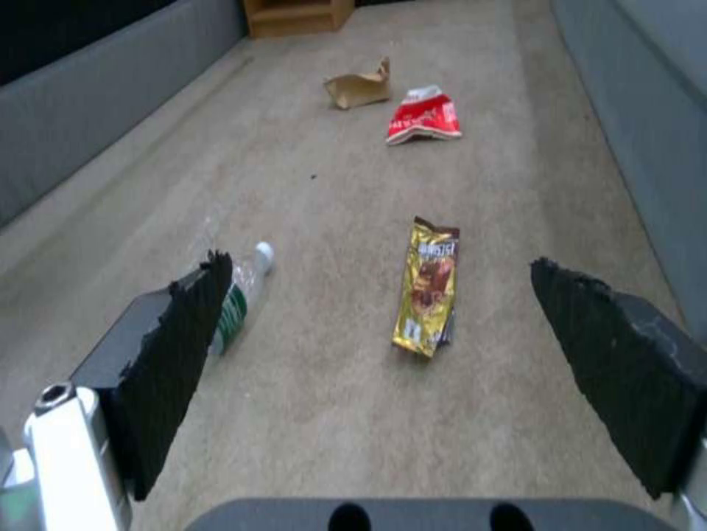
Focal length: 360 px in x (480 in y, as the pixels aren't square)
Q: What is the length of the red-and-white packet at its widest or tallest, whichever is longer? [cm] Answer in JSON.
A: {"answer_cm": 14.2}
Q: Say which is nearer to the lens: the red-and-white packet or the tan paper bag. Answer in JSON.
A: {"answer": "red-and-white packet"}
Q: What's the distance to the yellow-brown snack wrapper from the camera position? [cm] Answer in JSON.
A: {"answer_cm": 50.5}
